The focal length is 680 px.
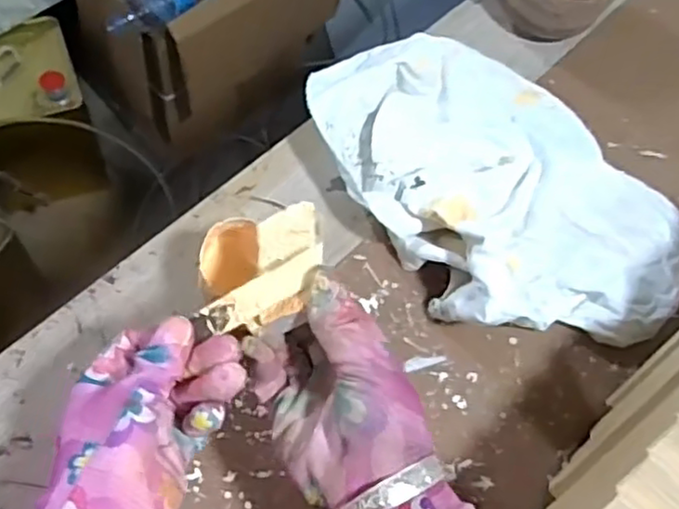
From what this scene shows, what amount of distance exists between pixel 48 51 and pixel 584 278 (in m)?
1.207

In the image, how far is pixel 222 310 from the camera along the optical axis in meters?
0.358

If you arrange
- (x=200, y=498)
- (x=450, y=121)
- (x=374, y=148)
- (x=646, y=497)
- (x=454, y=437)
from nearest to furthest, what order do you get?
(x=646, y=497) < (x=200, y=498) < (x=454, y=437) < (x=374, y=148) < (x=450, y=121)

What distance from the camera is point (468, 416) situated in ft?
1.538

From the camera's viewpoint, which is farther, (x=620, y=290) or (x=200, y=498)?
(x=620, y=290)

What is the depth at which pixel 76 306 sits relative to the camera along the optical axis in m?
0.463

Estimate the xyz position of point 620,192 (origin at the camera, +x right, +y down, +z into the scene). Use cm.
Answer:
(21.2, -4.6, 53.6)

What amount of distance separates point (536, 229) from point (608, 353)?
0.104 m

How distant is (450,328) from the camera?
49.4 centimetres

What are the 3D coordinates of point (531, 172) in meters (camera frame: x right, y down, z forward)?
(0.146, -0.063, 0.535)

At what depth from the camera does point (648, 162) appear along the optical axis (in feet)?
1.952

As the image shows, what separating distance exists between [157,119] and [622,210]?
3.675ft

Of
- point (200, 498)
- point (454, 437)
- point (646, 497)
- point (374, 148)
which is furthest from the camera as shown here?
point (374, 148)

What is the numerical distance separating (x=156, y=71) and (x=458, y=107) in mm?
855

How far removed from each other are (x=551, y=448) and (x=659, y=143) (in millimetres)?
299

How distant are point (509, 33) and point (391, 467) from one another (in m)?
0.474

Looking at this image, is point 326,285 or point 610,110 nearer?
point 326,285

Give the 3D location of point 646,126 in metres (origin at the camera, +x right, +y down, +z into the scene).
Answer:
(0.265, -0.111, 0.618)

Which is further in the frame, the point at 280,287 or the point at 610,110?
the point at 610,110

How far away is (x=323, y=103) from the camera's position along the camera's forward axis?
535mm

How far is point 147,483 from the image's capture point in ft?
1.009

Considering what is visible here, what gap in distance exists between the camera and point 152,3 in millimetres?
1164

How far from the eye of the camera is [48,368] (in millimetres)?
445
